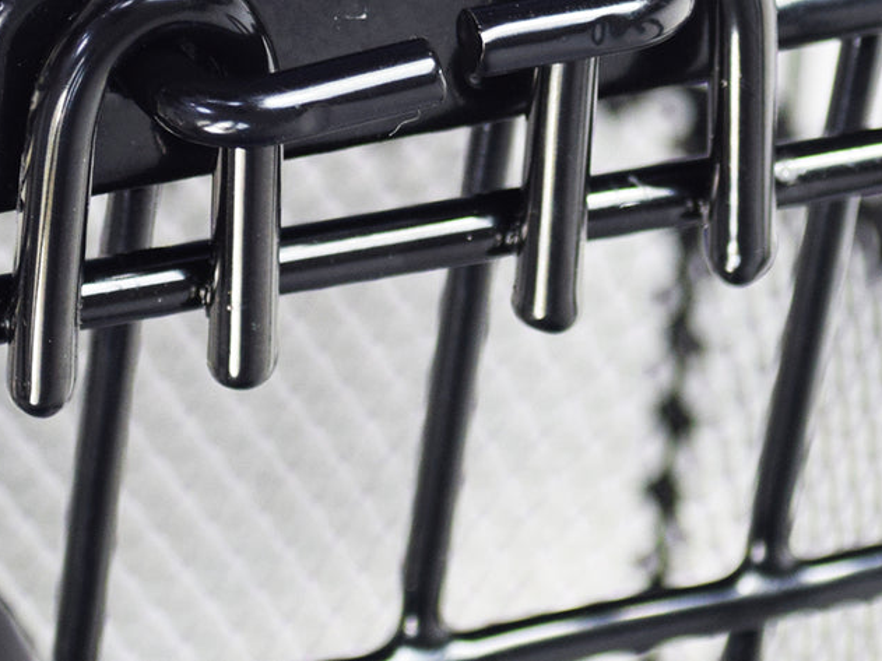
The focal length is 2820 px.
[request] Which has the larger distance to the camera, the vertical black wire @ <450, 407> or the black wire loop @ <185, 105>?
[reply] Comparing the black wire loop @ <185, 105> and the vertical black wire @ <450, 407>, the more distant object is the vertical black wire.
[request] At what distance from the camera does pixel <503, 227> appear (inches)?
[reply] The estimated depth of pixel <503, 227> from the camera is 9.4 inches.
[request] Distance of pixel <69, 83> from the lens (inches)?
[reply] Relative to the camera, pixel <69, 83> sits at a depth of 8.4 inches.
